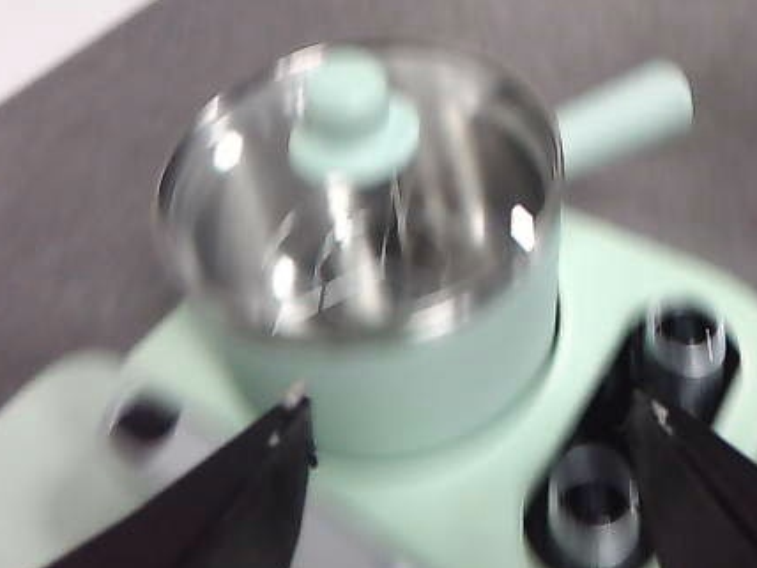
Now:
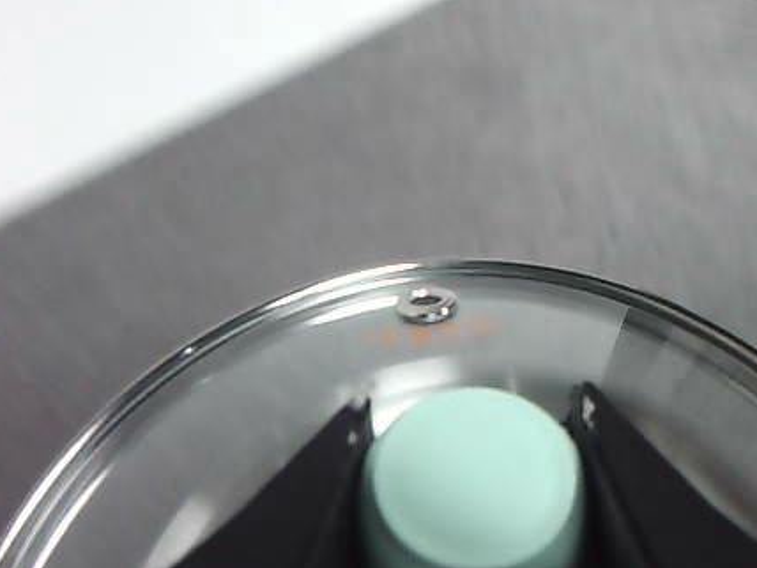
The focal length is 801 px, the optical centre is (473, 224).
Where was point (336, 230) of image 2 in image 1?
[280, 58]
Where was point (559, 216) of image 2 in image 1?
[451, 23]
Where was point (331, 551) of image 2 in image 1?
on the gripper
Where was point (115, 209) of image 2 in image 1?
[107, 68]
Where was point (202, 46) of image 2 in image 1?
out of view
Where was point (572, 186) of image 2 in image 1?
[460, 0]
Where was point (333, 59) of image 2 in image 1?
out of view
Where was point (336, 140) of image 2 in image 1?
out of view
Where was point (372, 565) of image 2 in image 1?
on the gripper
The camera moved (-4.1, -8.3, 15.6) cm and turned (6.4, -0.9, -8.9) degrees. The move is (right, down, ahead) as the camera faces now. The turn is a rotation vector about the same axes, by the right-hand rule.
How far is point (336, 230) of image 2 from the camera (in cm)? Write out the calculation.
Same point in image 1: (280, 58)
Lens distortion: small
Without the rotation = (280, 58) rotated by (-6.4, 0.9, 8.9) degrees = (317, 124)
Shift in y = 124 - 230 = -106 px
Pixels from centre = 124 - 224 = -100 px
Depth = (focal length * move down - pixels from centre * move ahead) / shift = (801 * (-8.3) - (-100) * 15.6) / (-106) = (-6648.3 - (-1560)) / (-106) = -5088.3 / (-106) = 48.0 cm
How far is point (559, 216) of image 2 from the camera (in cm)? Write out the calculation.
Same point in image 1: (451, 23)
Lens distortion: small
Without the rotation = (451, 23) rotated by (-6.4, 0.9, 8.9) degrees = (488, 116)
Shift in y = 116 - 216 = -100 px
Pixels from centre = 116 - 224 = -108 px
Depth = (focal length * move down - pixels from centre * move ahead) / shift = (801 * (-8.3) - (-108) * 15.6) / (-100) = (-6648.3 - (-1684.8)) / (-100) = -4963.5 / (-100) = 49.6 cm
